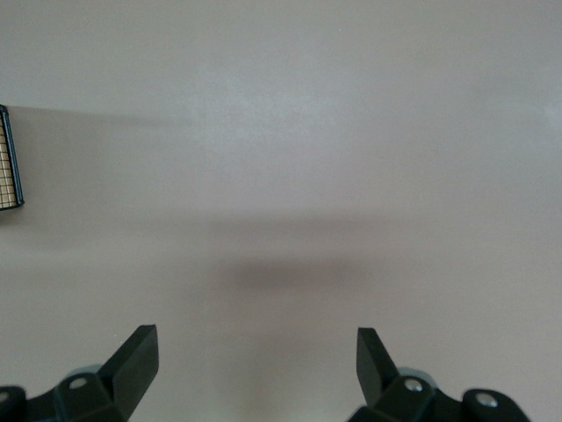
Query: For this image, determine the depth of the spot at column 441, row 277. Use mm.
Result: Estimated at 582 mm.
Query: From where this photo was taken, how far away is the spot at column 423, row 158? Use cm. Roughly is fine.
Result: 55 cm or so.
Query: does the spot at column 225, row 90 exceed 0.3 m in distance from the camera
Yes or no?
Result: Yes.
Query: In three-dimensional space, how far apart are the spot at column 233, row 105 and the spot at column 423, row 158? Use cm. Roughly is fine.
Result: Approximately 32 cm.
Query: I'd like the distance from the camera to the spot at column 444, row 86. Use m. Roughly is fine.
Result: About 0.53 m.
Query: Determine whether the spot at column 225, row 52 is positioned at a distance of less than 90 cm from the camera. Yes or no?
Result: Yes.
